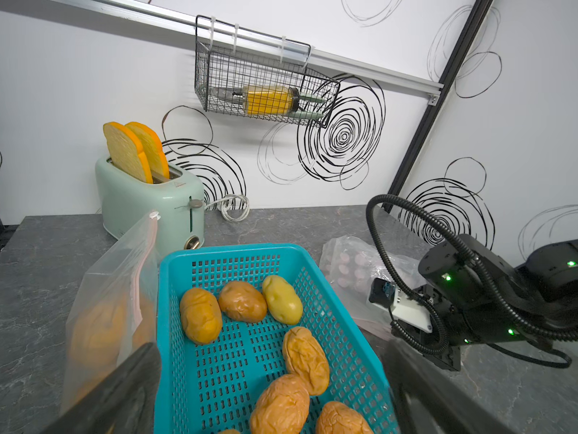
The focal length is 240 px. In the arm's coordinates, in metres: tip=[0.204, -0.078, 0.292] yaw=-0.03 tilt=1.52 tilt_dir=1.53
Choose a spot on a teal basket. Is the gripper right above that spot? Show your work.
Teal basket: pixel (225, 250)
Going straight down, the gripper lands: below the image
Gap right in the image ≈ -0.040 m
Gap up in the image ≈ 0.292 m
Image right, in the arm's axes = (cos(yaw), sin(yaw)) = (cos(-0.03), sin(-0.03)) = (1.000, -0.030)
Image up, in the arm's axes = (-sin(yaw), cos(yaw)) = (0.030, 1.000)
Move = gap right * image right + gap up * image up = -0.040 * (1.000, -0.030) + 0.292 * (0.030, 1.000) = (-0.031, 0.293) m
Target = tip + move = (0.204, -0.078) + (-0.031, 0.293) = (0.173, 0.215) m
Distance to move = sqrt((-0.031)^2 + 0.293^2) = 0.295 m
Lined up (within 0.02 m)? 0.295 >= 0.02, so no
